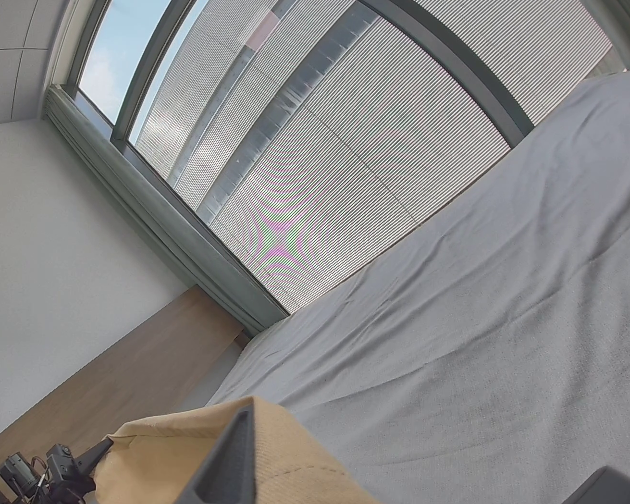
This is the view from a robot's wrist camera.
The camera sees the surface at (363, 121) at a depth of 101.2 cm.
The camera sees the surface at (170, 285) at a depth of 128.8 cm.
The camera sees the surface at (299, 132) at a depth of 108.7 cm.
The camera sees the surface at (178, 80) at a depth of 112.4 cm.
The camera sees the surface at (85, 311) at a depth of 81.9 cm.
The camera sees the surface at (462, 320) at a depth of 37.4 cm.
